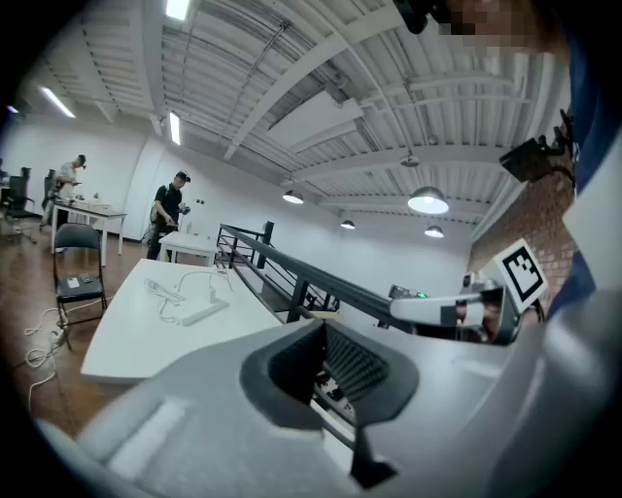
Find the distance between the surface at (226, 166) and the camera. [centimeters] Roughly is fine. 327 centimeters
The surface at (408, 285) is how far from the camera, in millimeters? 3946 millimeters
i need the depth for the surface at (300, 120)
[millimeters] 1627 millimeters
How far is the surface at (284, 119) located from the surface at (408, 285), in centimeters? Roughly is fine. 499 centimeters
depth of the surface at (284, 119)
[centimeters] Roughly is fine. 166 centimeters
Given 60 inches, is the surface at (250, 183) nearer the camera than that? no
